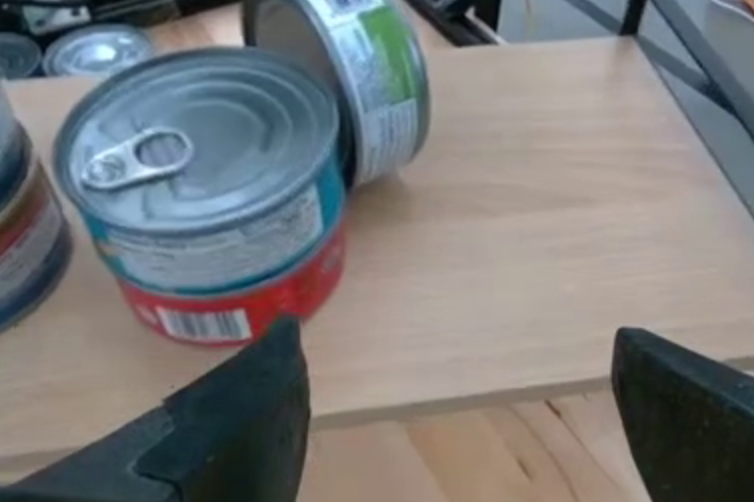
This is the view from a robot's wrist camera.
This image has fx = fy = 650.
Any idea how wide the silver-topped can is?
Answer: About 7.7 centimeters.
